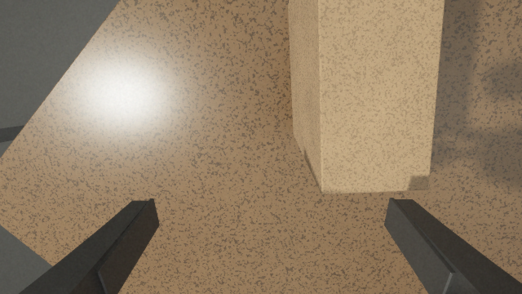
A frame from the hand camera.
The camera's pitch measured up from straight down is 13°.
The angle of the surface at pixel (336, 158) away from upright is 90°.
